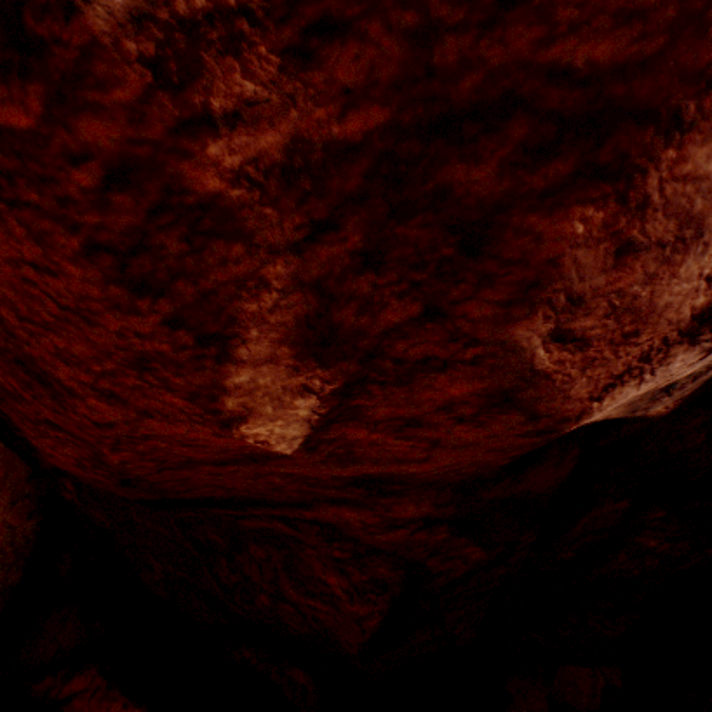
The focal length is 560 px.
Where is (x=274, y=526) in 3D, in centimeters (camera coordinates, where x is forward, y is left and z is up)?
(490, 73, -151)

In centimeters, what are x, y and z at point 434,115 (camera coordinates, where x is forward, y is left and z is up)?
(203, -28, 87)

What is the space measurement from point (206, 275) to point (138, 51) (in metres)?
0.85

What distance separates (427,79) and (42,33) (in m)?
1.22

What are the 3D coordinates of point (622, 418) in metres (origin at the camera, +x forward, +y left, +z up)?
(4.38, -2.06, -0.49)

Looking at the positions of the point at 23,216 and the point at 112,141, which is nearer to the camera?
the point at 112,141

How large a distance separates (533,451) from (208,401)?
2.68 meters

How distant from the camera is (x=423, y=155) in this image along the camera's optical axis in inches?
83.7

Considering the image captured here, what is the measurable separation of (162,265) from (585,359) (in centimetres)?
211

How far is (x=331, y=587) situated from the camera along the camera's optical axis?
5.08 m

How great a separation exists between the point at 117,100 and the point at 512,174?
144 cm

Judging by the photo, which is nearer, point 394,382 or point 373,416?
point 394,382

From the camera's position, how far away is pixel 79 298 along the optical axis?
2.39m

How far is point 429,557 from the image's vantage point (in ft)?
15.7

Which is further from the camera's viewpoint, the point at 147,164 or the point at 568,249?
the point at 568,249

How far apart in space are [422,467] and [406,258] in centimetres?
172

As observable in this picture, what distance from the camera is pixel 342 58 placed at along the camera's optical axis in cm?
187

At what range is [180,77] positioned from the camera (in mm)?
1757

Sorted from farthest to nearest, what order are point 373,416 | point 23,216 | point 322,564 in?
1. point 322,564
2. point 373,416
3. point 23,216

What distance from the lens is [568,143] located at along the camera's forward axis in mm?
2132

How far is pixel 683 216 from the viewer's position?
2414 millimetres

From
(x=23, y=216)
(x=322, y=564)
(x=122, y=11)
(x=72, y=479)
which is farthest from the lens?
(x=72, y=479)

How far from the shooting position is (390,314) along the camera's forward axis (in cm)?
259
